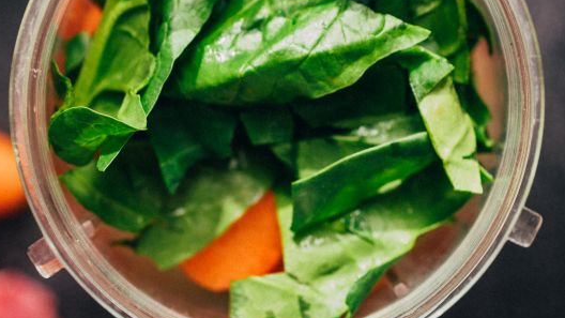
In the comparison between the blender jar at pixel (429, 256) and the spinach leaf at pixel (287, 40), the closer to the camera is the spinach leaf.
